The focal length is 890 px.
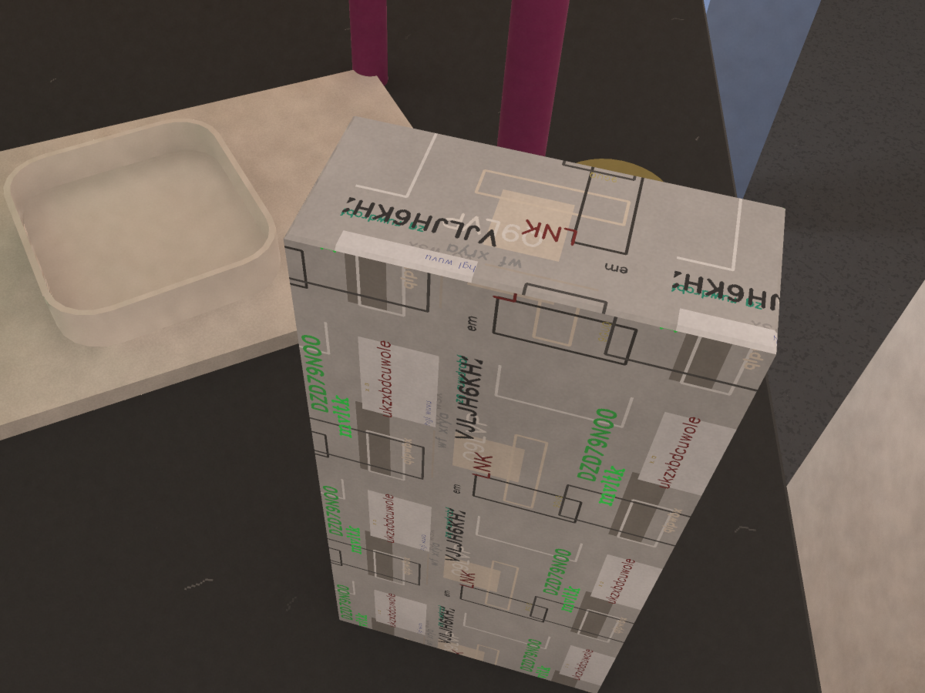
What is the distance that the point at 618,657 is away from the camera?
31.4 cm

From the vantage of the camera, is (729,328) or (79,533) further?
(79,533)

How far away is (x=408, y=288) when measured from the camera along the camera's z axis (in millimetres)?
170

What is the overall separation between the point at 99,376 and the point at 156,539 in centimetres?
7.7

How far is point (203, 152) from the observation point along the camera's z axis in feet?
1.48

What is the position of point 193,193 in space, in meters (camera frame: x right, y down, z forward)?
(-0.130, -0.074, 0.432)

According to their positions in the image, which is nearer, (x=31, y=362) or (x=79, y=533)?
(x=79, y=533)

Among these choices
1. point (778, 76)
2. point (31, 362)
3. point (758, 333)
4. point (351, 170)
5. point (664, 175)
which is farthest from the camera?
point (778, 76)

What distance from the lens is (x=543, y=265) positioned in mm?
167

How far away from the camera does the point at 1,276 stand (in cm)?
39.7

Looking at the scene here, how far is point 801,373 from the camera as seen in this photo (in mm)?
1538

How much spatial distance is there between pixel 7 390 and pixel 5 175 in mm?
135

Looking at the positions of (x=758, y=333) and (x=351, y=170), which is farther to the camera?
(x=351, y=170)

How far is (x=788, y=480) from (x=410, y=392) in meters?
1.33

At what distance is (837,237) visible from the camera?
1757 millimetres

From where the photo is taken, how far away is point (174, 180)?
1.435ft

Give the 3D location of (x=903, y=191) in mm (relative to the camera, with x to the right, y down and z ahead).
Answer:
(913, -322, 1854)

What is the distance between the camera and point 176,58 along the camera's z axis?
520 mm

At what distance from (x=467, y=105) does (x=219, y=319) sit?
0.665 feet

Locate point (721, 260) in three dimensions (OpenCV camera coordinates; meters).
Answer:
(0.049, -0.016, 0.170)

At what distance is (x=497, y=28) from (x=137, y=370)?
0.32 m

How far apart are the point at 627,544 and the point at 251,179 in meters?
0.30

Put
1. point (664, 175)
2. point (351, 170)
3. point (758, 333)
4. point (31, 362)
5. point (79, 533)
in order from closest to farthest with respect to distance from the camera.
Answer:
point (758, 333), point (351, 170), point (79, 533), point (31, 362), point (664, 175)
